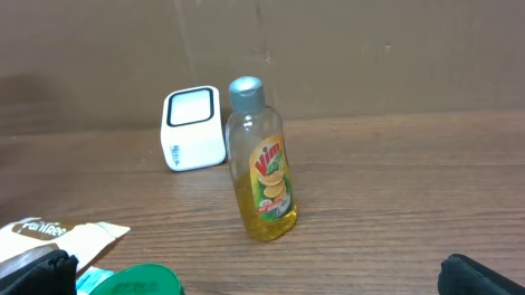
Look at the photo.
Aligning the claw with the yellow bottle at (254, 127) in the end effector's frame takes 1.3 cm left and 5.7 cm down.
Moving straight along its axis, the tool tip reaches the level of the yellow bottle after 23.2 cm.
